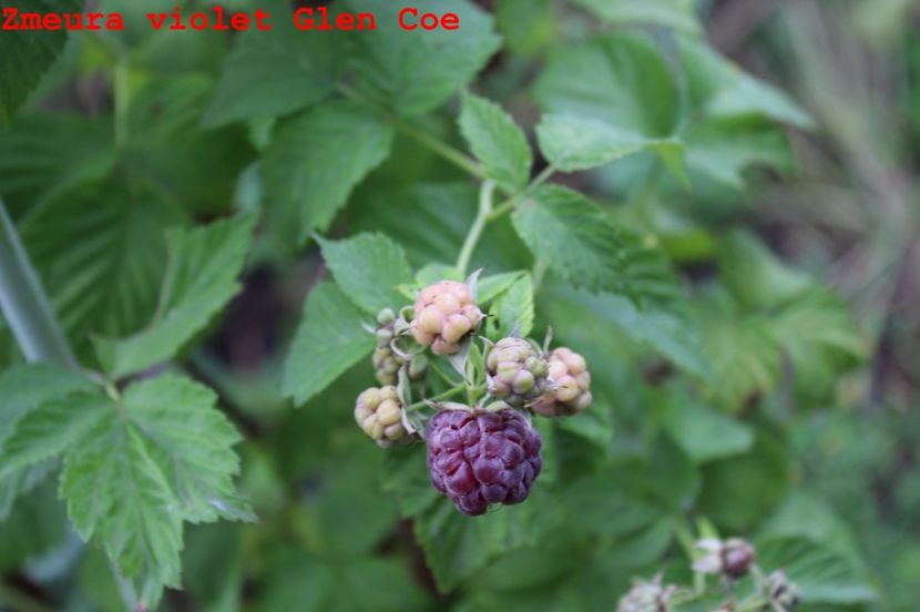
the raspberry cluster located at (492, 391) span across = 0.03 m
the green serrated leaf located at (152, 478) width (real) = 0.03 m
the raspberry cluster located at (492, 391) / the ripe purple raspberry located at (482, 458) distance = 0.01 m
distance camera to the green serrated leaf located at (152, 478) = 0.24 m
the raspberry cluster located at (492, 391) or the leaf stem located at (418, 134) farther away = the leaf stem
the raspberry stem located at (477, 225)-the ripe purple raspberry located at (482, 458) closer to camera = the ripe purple raspberry
